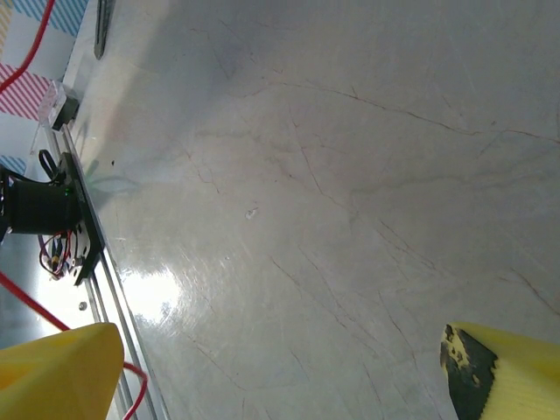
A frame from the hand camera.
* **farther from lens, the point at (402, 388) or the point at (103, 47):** The point at (103, 47).
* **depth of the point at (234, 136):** 23.5cm.
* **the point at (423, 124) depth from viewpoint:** 14.7cm.
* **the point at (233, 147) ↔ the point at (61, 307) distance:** 35.8cm.
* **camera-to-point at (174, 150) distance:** 28.8cm.
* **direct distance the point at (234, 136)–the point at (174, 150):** 7.8cm.
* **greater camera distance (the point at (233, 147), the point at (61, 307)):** The point at (61, 307).
